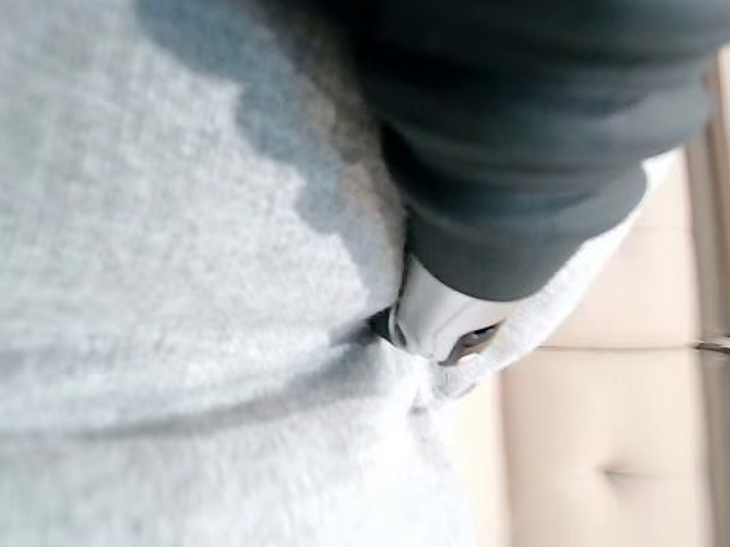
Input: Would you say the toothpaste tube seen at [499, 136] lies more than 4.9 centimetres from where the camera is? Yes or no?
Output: I can't tell, because I don't see any toothpaste tube.
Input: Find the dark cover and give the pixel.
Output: [545, 91]
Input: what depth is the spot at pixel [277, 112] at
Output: The spot at pixel [277, 112] sits about 6.9 centimetres away.
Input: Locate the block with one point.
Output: I'd need a view that shows the block, and this one doesn't.
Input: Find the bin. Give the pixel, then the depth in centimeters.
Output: This photo doesn't show any bin.
